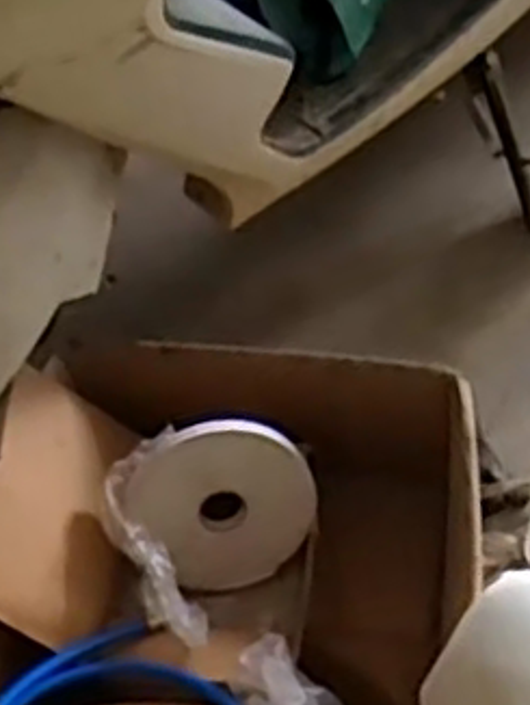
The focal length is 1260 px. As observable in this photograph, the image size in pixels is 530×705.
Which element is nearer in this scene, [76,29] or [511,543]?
[76,29]

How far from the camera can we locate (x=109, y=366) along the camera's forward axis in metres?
1.097

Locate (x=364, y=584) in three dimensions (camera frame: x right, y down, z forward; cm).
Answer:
(8.8, 20.7, 111.0)

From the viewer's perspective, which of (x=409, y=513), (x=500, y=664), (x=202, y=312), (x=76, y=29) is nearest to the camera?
(x=500, y=664)

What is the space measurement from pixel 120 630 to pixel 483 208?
62.8 cm

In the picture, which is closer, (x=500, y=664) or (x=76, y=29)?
(x=500, y=664)

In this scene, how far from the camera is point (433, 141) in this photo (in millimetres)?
1400

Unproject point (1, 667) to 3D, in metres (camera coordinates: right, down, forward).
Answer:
(-0.211, 0.251, 0.989)

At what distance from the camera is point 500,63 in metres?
1.372

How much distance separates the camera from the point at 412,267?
1.371 m

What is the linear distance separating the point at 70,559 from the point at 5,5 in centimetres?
44.6

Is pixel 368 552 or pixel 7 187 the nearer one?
pixel 7 187

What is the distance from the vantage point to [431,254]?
137.7 cm

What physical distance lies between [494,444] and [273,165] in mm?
350

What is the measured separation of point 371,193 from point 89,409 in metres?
0.448

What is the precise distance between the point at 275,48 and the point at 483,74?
18.35 inches

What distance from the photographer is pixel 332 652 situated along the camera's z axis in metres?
1.125

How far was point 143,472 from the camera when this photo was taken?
1046 millimetres

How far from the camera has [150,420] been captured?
1118 millimetres

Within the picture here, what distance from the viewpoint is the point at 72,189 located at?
1014mm

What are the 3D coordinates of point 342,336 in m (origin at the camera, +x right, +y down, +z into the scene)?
(0.083, -0.017, 1.342)

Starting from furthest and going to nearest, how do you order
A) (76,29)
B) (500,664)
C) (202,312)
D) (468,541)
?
(202,312) → (468,541) → (76,29) → (500,664)

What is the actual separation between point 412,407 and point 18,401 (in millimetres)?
326
